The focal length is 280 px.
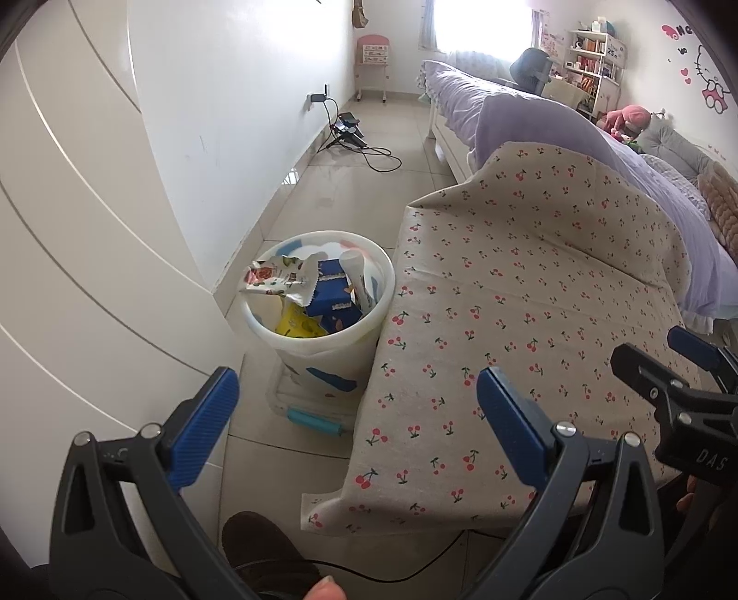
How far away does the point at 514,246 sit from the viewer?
36.9 cm

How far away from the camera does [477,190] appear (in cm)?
36.8

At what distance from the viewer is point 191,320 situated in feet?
1.242

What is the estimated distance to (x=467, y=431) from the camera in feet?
0.675

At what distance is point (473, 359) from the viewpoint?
25.2 centimetres

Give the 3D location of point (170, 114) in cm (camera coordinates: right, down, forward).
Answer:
(-33.8, -31.8, 35.7)

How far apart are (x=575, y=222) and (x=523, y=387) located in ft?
0.936

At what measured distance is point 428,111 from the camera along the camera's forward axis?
7.192ft

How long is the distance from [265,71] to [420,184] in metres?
0.772

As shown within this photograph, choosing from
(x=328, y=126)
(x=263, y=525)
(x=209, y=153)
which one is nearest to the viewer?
(x=263, y=525)

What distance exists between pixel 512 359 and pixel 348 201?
896 mm

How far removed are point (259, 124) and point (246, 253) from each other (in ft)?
1.304

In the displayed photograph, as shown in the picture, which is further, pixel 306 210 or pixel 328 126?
pixel 328 126

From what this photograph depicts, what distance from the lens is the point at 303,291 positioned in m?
0.344

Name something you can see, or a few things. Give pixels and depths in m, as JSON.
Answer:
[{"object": "cherry-print tablecloth", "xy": [508, 296], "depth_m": 0.305}, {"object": "white plastic bin", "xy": [318, 319], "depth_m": 0.370}]

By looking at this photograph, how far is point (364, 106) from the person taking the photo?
222.2 centimetres

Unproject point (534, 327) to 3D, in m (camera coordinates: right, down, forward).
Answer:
(0.201, 0.043, 0.275)

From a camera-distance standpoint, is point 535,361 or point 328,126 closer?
point 535,361
